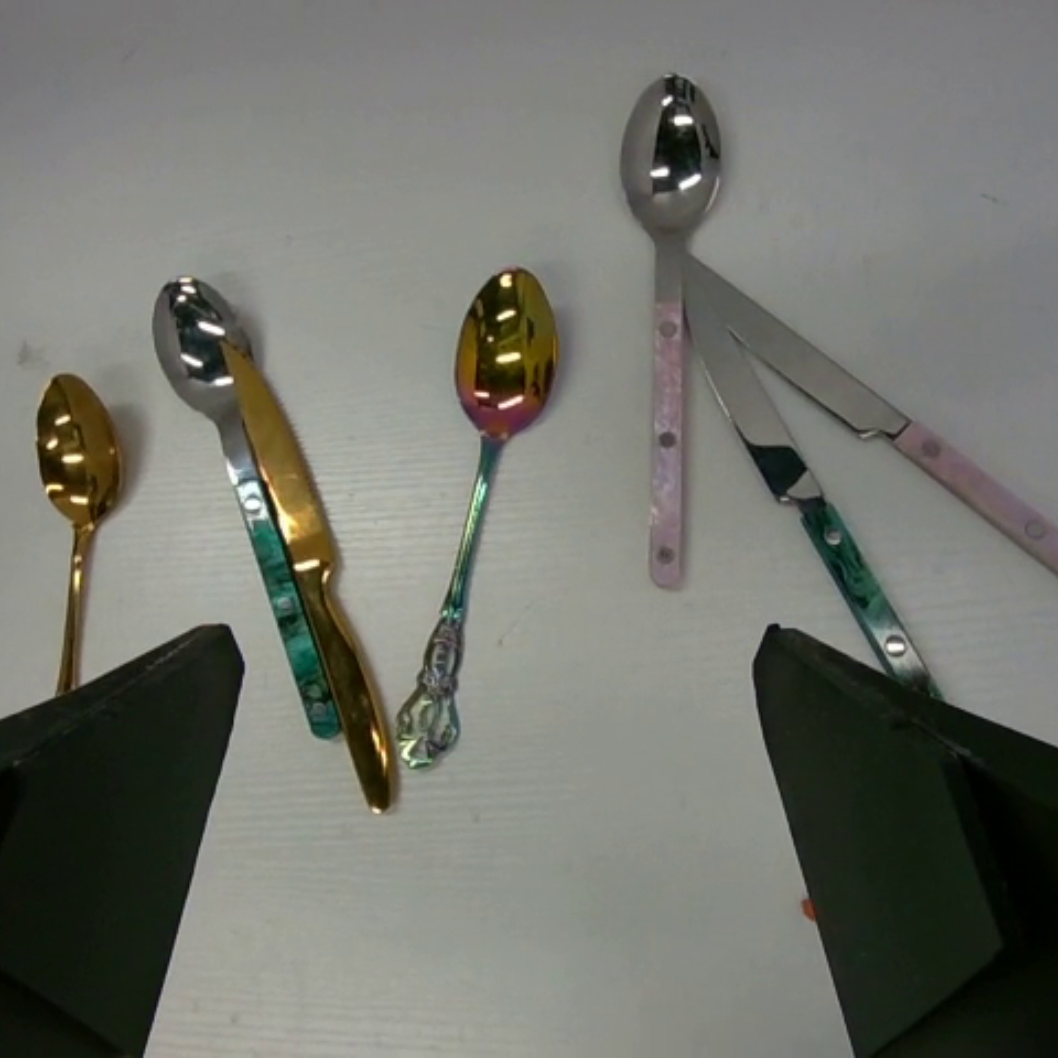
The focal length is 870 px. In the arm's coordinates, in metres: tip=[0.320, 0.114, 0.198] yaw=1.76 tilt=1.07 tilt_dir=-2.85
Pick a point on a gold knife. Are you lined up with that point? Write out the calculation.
Gold knife: at (318, 618)
Going straight down, the gripper lands at: (593, 679)
Gap right in the picture ≈ -0.112 m
Gap up in the picture ≈ 0.025 m
Picture right, in the arm's axes = (cos(yaw), sin(yaw)) = (cos(1.76), sin(1.76)) = (-0.188, 0.982)
Picture up, in the arm's axes = (-sin(yaw), cos(yaw)) = (-0.982, -0.188)
Move = gap right × picture right + gap up × picture up = -0.112 × (-0.188, 0.982) + 0.025 × (-0.982, -0.188) = (-0.003, -0.115) m
Goal = tip + move = (0.320, 0.114) + (-0.003, -0.115) = (0.317, -0.001) m
Distance to move = √((-0.003)² + (-0.115)²) = 0.115 m
Lined up (within 0.02 m)? 0.115 ≥ 0.02, so no
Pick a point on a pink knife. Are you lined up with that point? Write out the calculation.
Pink knife: at (984, 497)
Going straight down, the gripper lands at: (593, 679)
Gap right in the picture ≈ 0.147 m
Gap up in the picture ≈ 0.065 m
Picture right, in the arm's axes = (cos(yaw), sin(yaw)) = (cos(1.76), sin(1.76)) = (-0.188, 0.982)
Picture up, in the arm's axes = (-sin(yaw), cos(yaw)) = (-0.982, -0.188)
Move = gap right × picture right + gap up × picture up = 0.147 × (-0.188, 0.982) + 0.065 × (-0.982, -0.188) = (-0.091, 0.132) m
Goal = tip + move = (0.320, 0.114) + (-0.091, 0.132) = (0.229, 0.246) m
Distance to move = √((-0.091)² + 0.132²) = 0.160 m
Lined up (within 0.02 m)? 0.160 ≥ 0.02, so no
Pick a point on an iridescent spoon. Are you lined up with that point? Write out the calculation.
Iridescent spoon: at (494, 430)
Going straight down, the gripper lands at: (593, 679)
Gap right in the picture ≈ -0.038 m
Gap up in the picture ≈ 0.101 m
Picture right, in the arm's axes = (cos(yaw), sin(yaw)) = (cos(1.76), sin(1.76)) = (-0.188, 0.982)
Picture up, in the arm's axes = (-sin(yaw), cos(yaw)) = (-0.982, -0.188)
Move = gap right × picture right + gap up × picture up = -0.038 × (-0.188, 0.982) + 0.101 × (-0.982, -0.188) = (-0.092, -0.056) m
Goal = tip + move = (0.320, 0.114) + (-0.092, -0.056) = (0.228, 0.058) m
Distance to move = √((-0.092)² + (-0.056)²) = 0.108 m
Lined up (within 0.02 m)? 0.108 ≥ 0.02, so no
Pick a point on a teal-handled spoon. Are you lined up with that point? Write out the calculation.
Teal-handled spoon: at (261, 541)
Going straight down, the gripper lands at: (593, 679)
Gap right in the picture ≈ -0.137 m
Gap up in the picture ≈ 0.058 m
Picture right, in the arm's axes = (cos(yaw), sin(yaw)) = (cos(1.76), sin(1.76)) = (-0.188, 0.982)
Picture up, in the arm's axes = (-sin(yaw), cos(yaw)) = (-0.982, -0.188)
Move = gap right × picture right + gap up × picture up = -0.137 × (-0.188, 0.982) + 0.058 × (-0.982, -0.188) = (-0.031, -0.145) m
Goal = tip + move = (0.320, 0.114) + (-0.031, -0.145) = (0.289, -0.031) m
Distance to move = √((-0.031)² + (-0.145)²) = 0.148 m
Lined up (within 0.02 m)? 0.148 ≥ 0.02, so no
